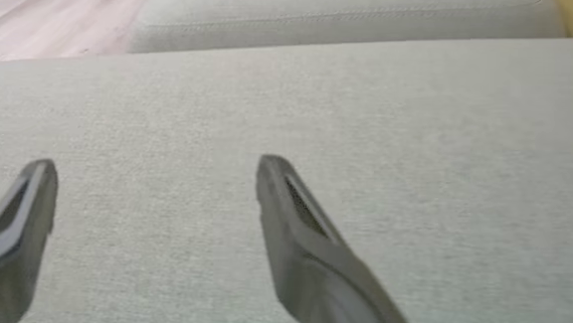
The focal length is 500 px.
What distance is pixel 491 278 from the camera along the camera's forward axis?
22.8cm

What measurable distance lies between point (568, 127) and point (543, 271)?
12.1 cm

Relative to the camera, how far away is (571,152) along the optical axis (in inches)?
11.84

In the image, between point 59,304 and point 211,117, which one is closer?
point 59,304

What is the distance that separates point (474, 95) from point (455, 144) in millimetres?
65

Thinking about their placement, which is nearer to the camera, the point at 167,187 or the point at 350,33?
the point at 167,187

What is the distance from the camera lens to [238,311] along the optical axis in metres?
0.209

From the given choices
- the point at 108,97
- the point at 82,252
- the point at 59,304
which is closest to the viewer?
the point at 59,304

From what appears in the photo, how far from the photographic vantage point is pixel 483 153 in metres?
0.297

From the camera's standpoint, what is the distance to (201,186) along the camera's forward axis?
0.879 feet

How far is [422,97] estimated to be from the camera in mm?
351

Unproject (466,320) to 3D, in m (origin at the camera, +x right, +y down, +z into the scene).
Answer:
(0.065, 0.059, 0.213)

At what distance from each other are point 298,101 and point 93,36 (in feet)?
4.913

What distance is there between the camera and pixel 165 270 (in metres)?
0.223

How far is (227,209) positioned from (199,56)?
0.227 metres

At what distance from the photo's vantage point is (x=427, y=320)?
0.211 meters

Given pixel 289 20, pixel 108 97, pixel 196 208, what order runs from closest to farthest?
pixel 196 208 → pixel 108 97 → pixel 289 20

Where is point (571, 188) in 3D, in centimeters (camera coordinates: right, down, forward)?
(13.1, 1.2, 27.5)

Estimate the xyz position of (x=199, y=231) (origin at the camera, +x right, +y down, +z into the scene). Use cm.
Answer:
(-4.2, 3.5, 24.2)

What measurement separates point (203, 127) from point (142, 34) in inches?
16.21

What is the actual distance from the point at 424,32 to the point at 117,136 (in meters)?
0.461

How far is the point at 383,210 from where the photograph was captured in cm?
25.7

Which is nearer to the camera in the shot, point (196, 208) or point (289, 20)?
point (196, 208)
